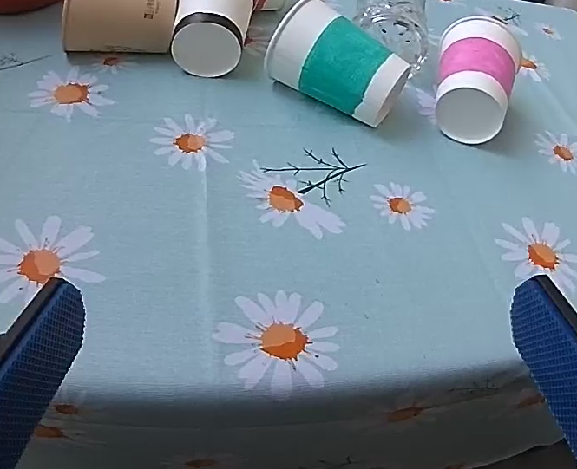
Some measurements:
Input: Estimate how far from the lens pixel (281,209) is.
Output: 328 millimetres
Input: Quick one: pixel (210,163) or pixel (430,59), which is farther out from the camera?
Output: pixel (430,59)
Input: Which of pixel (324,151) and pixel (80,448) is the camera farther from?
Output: pixel (324,151)
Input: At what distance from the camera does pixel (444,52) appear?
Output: 411 millimetres
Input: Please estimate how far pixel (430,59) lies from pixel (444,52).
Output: 75 millimetres
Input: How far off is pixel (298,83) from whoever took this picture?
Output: 382 millimetres
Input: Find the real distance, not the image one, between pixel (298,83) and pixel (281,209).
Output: 110 millimetres
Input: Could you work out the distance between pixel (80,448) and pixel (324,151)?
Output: 250 millimetres
